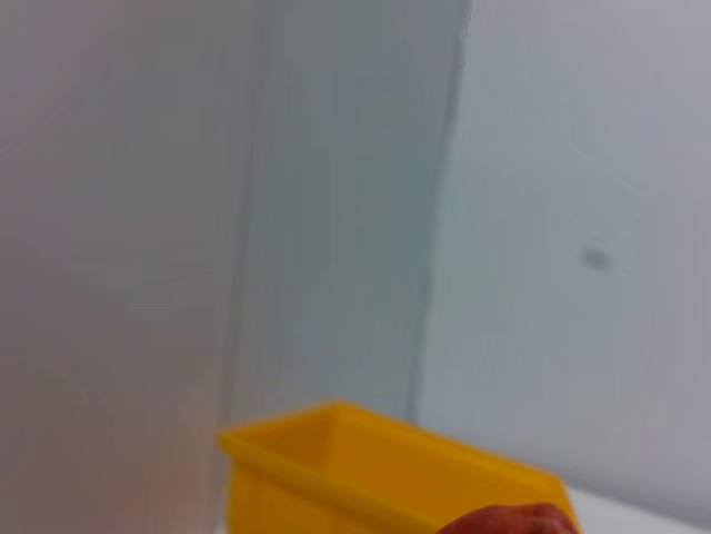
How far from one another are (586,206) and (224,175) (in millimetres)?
486

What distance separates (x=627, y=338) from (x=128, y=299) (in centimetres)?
59.3

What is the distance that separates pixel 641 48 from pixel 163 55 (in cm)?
58.8

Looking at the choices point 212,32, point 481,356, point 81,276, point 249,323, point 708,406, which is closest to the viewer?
point 81,276

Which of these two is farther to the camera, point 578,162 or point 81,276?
point 578,162

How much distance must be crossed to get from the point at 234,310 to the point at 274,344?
2.75 inches

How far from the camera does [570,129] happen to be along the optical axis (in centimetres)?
82.4

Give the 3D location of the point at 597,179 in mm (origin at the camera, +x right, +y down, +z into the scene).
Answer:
(297, -107, 812)

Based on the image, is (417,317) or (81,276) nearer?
(81,276)

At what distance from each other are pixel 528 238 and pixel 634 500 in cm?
33.1

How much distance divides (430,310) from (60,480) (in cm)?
55.9

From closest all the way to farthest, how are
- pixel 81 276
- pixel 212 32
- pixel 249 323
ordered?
pixel 81 276 → pixel 212 32 → pixel 249 323

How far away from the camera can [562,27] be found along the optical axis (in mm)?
827

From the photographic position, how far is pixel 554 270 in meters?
0.834

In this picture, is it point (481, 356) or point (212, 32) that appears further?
point (481, 356)

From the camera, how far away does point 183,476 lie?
524 mm

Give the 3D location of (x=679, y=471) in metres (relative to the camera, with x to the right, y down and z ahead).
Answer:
(0.379, 0.231, 0.782)

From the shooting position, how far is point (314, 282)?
648 mm

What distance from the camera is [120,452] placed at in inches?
18.29

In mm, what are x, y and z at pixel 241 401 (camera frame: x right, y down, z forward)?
(-90, 111, 574)

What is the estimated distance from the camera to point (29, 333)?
15.46 inches

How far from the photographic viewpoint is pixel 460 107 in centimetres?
87.6

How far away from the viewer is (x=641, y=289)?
2.608ft
